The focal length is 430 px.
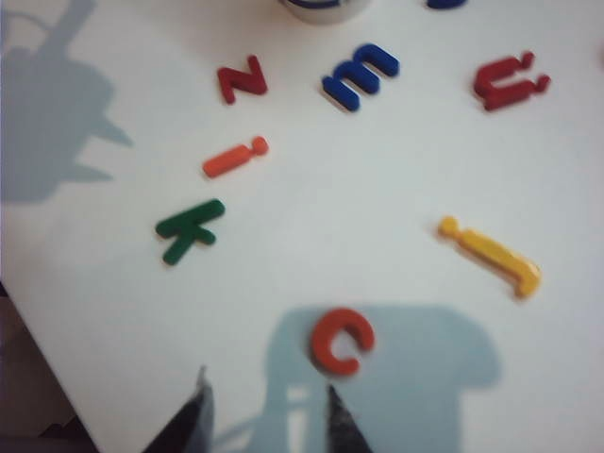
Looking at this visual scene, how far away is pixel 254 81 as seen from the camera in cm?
21.5

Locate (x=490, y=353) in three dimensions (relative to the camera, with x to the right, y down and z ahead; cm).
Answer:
(6.5, 4.6, 15.4)

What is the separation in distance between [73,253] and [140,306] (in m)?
0.046

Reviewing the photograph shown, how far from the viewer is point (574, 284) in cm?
15.8

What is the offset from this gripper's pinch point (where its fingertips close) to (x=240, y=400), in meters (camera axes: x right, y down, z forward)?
(-0.016, 0.029, 0.067)

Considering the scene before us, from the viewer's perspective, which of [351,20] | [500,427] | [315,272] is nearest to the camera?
[500,427]

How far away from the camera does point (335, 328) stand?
16.2 centimetres

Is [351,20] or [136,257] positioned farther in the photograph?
[351,20]

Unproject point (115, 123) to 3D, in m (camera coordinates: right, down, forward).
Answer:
(-0.101, -0.054, 0.226)

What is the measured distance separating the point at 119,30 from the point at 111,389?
201mm

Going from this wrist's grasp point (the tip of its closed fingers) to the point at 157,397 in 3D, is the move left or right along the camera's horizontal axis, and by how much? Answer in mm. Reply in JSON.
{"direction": "left", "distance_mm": 50}

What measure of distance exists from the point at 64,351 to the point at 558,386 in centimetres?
19.1

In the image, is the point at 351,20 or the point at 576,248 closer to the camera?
the point at 576,248

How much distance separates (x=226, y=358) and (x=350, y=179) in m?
0.091

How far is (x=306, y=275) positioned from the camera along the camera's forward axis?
0.177 m

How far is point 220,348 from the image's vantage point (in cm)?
17.1

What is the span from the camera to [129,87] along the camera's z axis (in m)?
0.235

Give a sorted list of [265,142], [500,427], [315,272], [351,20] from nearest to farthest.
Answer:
[500,427] → [315,272] → [265,142] → [351,20]

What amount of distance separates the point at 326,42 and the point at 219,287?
0.136 metres

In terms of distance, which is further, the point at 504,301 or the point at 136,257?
the point at 136,257

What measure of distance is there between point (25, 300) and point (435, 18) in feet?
0.779

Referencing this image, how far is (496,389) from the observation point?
150mm

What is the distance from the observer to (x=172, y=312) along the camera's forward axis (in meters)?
0.180

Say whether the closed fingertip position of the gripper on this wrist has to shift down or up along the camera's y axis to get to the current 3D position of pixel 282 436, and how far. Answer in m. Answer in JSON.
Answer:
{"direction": "down", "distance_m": 0.039}

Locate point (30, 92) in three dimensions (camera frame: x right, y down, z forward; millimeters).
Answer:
(-159, -76, 247)

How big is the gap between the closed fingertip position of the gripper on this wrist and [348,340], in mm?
73

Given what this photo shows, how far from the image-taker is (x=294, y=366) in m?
0.164
